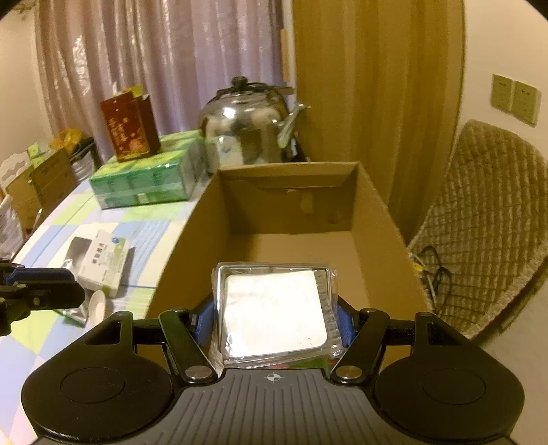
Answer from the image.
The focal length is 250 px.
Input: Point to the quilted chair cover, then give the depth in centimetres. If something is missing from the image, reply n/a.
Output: 486,218, 43.4 cm
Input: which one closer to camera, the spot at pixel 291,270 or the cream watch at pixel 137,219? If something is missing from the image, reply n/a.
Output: n/a
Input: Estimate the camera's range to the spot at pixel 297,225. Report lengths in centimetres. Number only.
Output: 41.9
